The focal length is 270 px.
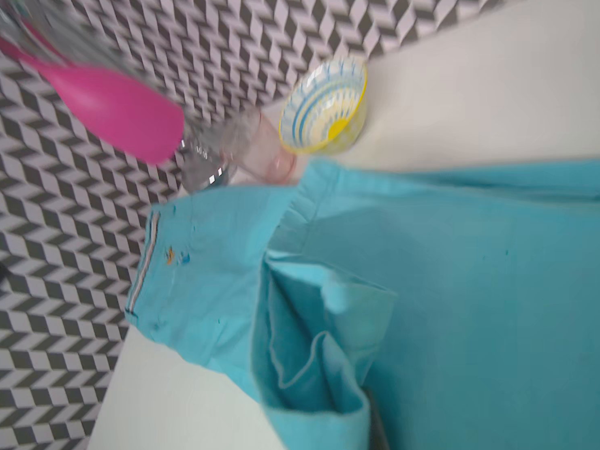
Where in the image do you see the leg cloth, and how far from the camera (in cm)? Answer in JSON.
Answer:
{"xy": [321, 389], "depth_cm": 9.5}

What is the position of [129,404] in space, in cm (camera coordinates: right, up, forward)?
(-25.5, -25.3, 41.9)

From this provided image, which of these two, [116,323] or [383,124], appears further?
[116,323]

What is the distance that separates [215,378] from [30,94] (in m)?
0.474

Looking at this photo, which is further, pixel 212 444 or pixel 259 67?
pixel 259 67

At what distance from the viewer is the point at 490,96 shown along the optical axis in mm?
260

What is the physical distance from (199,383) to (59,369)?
0.268 m

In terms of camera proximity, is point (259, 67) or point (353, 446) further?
point (259, 67)

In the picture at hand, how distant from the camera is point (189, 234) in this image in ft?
1.515

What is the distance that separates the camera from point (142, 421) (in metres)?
0.384

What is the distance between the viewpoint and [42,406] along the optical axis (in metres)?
0.429

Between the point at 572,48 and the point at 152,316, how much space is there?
596mm

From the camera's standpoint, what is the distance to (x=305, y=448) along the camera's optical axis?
0.221ft

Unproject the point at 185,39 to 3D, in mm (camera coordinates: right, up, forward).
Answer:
(-171, 260, 444)

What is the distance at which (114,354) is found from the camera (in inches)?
19.29

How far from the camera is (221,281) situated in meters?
0.373

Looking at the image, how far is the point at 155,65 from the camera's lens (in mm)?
497

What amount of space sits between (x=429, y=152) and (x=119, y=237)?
516 millimetres
